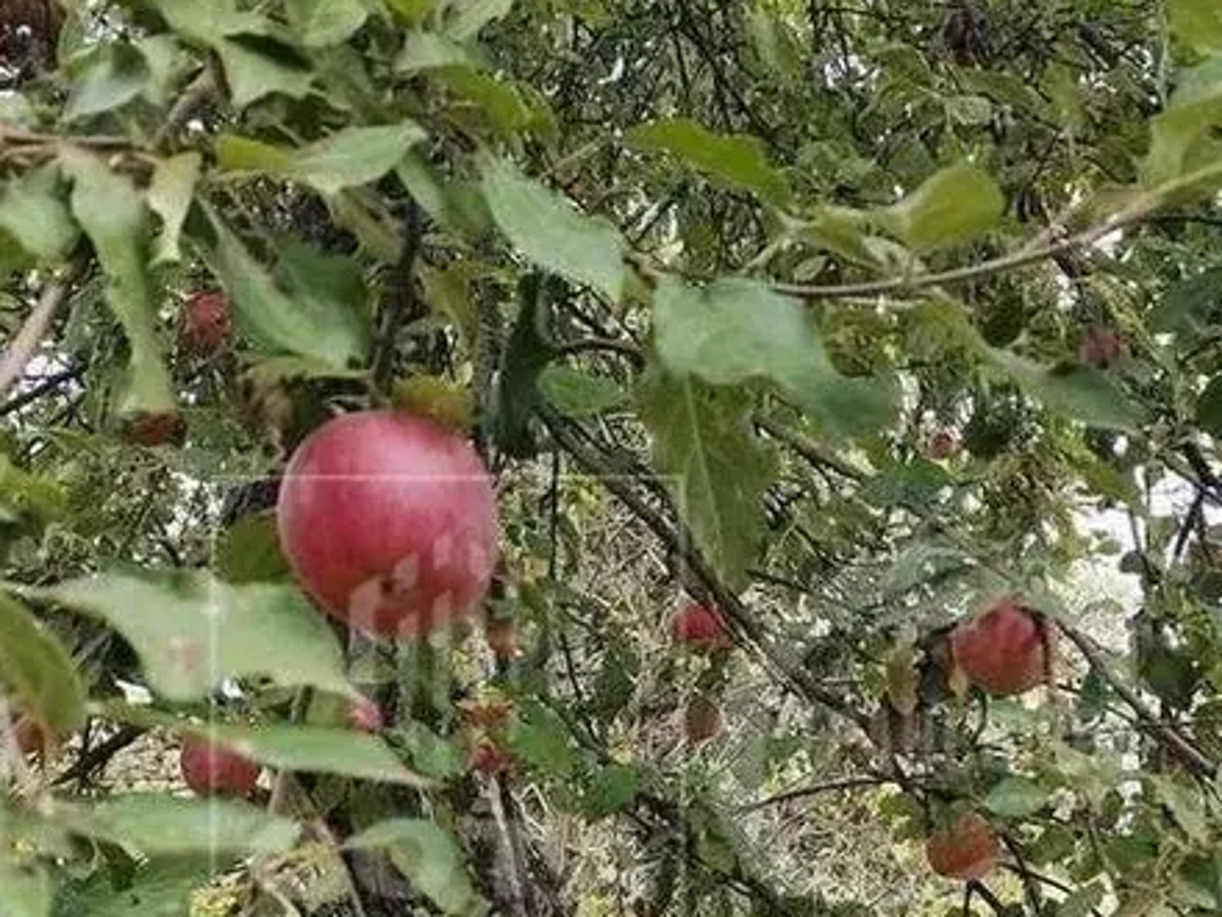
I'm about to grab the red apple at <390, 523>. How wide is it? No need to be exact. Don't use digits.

seven centimetres

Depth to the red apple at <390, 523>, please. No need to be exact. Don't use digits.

eighty-two centimetres

